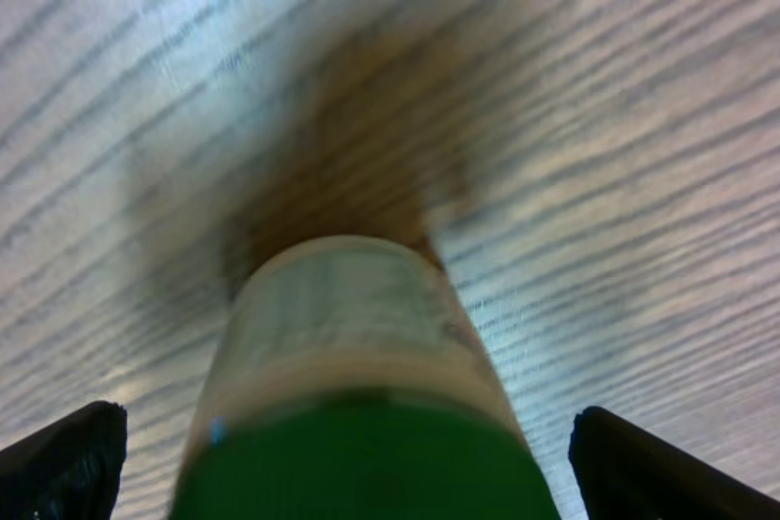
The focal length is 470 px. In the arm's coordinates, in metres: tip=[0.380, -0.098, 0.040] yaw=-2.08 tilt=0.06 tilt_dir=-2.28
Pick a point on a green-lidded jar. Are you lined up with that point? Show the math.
Green-lidded jar: at (357, 426)
Spot straight below the gripper: (341, 310)
Error right in the image ≈ 0.000 m
Error up in the image ≈ 0.021 m (measured in the arm's xy plane; from this camera angle, the point appears below the landing spot)
Image right, in the arm's axes = (cos(yaw), sin(yaw)) = (cos(-2.08), sin(-2.08)) = (-0.487, -0.873)
Image up, in the arm's axes = (-sin(yaw), cos(yaw)) = (0.873, -0.487)
Move = error right × image right + error up × image up = 0.000 × (-0.487, -0.873) + 0.021 × (0.873, -0.487) = (0.018, -0.010) m
New position = tip + move = (0.380, -0.098) + (0.018, -0.010) = (0.398, -0.108) m
Length of the move = √(0.018² + (-0.010)²) = 0.021 m
Lined up (within 0.02 m)? 0.021 ≥ 0.02, so no
